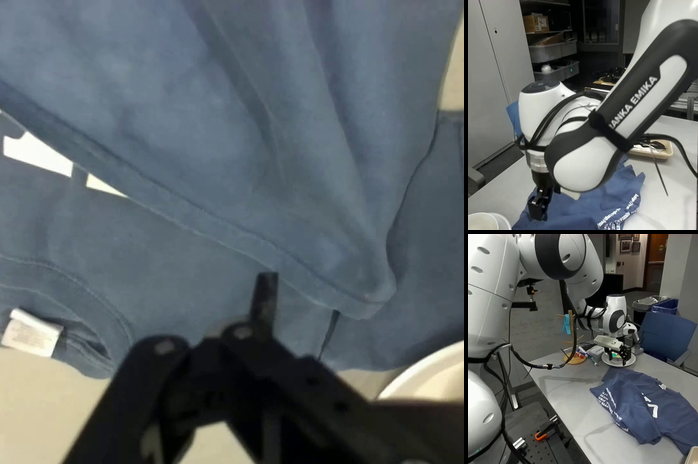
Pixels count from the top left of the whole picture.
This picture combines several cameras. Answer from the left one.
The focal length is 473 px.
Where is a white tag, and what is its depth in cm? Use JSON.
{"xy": [32, 333], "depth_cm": 33.6}
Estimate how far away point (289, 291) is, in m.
0.320
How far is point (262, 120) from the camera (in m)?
0.276
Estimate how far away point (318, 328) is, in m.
0.331
